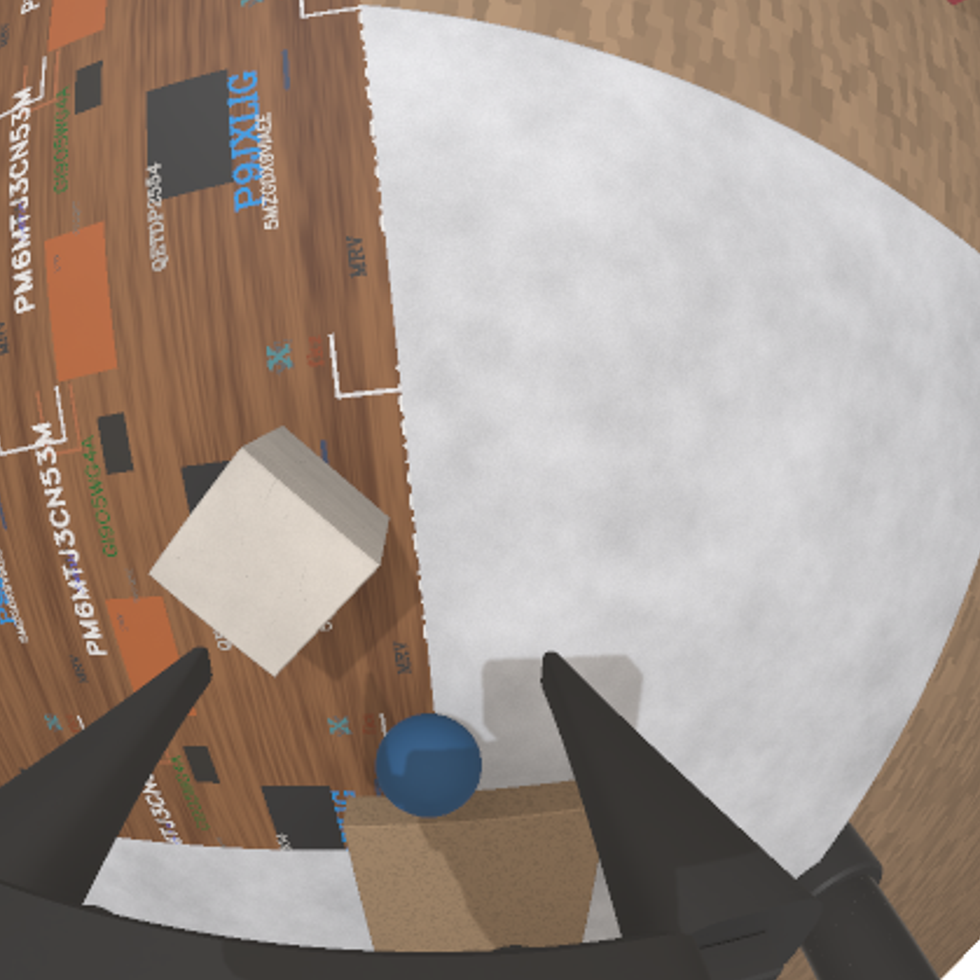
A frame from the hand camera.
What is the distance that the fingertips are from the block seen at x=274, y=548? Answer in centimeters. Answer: Roughly 6.2 cm
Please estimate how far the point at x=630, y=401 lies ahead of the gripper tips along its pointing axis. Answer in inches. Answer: Roughly 4.1 in
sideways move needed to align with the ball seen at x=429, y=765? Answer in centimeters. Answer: 1.3 cm right
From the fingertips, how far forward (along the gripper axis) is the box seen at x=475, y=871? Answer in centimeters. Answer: Roughly 8.6 cm
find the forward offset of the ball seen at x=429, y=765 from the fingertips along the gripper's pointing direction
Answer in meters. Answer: Roughly 0.067 m
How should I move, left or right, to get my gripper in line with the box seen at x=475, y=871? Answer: Right
